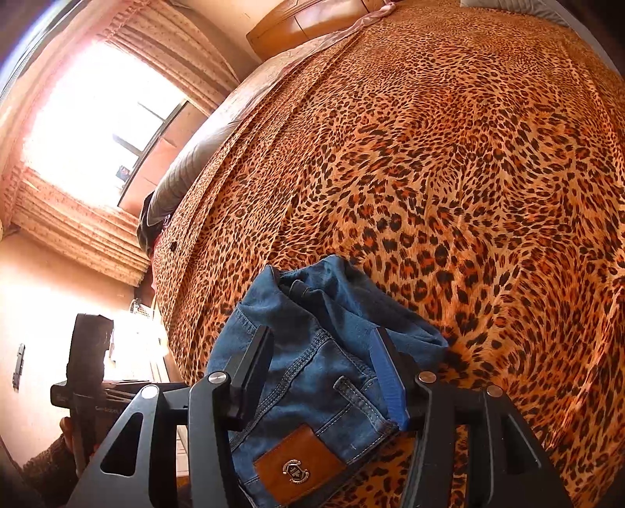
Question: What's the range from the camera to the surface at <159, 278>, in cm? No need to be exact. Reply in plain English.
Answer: Along the camera's viewing axis, the surface at <159, 278> is 55 cm out.

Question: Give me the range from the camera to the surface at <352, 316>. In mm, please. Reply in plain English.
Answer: The estimated depth of the surface at <352, 316> from the camera is 195 mm.

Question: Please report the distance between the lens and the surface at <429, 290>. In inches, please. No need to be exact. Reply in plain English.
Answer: The camera sees the surface at <429, 290> at a depth of 7 in.

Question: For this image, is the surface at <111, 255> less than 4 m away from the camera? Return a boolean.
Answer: True

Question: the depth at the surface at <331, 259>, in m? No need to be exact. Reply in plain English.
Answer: The surface at <331, 259> sits 0.23 m from the camera.

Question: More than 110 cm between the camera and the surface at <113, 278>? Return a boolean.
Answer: True

